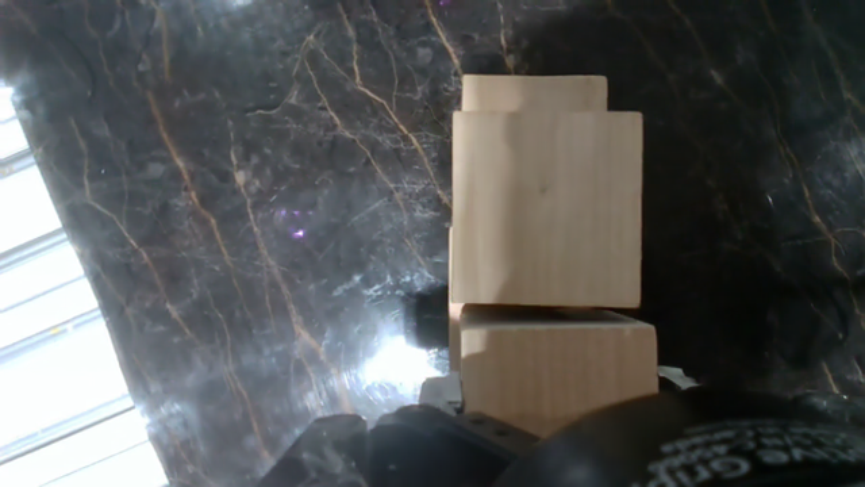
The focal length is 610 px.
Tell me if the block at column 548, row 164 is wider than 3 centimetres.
yes

